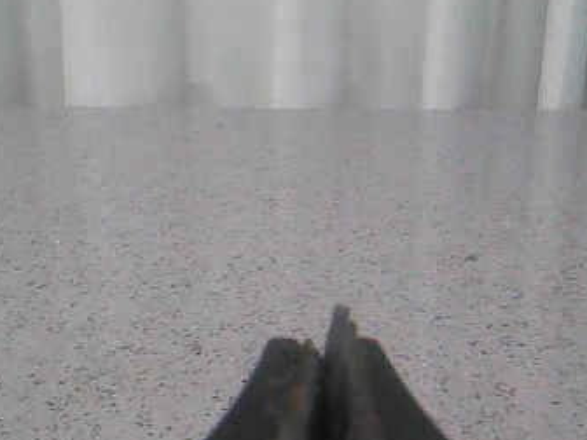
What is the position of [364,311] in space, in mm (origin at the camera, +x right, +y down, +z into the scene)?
(31, 40, 372)

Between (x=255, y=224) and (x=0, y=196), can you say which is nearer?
(x=255, y=224)

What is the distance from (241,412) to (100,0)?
0.672 m

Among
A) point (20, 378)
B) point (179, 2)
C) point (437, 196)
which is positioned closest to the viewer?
point (20, 378)

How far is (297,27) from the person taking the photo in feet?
2.389

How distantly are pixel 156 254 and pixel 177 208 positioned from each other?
6.9cm

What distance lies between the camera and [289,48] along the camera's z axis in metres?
0.734

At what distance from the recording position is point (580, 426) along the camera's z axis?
0.289 m

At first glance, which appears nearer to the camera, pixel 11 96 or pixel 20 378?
pixel 20 378

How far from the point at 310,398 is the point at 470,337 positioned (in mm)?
261

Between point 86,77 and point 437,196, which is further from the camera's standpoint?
point 86,77

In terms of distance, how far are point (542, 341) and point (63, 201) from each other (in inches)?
11.74

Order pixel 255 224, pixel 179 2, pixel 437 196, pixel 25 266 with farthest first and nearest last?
pixel 179 2
pixel 437 196
pixel 255 224
pixel 25 266

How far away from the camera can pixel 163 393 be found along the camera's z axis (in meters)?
0.313

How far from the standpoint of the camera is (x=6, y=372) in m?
0.328

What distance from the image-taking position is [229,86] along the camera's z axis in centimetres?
75.5

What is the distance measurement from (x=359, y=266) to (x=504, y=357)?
104 millimetres

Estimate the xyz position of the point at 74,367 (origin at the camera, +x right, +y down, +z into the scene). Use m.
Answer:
(-0.083, 0.056, 0.331)

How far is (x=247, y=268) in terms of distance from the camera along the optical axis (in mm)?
418

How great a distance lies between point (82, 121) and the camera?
704mm

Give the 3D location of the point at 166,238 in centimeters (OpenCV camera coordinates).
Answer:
(-6.7, 1.0, 45.6)

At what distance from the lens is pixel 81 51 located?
735 millimetres

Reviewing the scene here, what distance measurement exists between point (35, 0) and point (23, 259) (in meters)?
0.380
